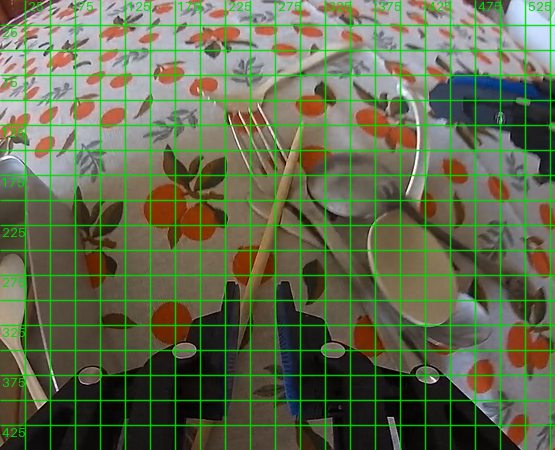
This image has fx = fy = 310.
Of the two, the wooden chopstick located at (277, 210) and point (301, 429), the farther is the wooden chopstick located at (277, 210).
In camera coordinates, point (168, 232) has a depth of 15.5 centimetres.
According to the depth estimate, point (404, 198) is 15.3 centimetres from the camera.
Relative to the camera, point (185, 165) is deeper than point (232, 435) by 5.9 centimetres.
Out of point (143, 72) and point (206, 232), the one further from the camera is point (143, 72).
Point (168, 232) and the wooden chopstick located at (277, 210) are 5.8 centimetres apart.
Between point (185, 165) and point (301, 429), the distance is 15.4 centimetres.
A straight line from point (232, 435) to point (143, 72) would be 25.7 centimetres long.
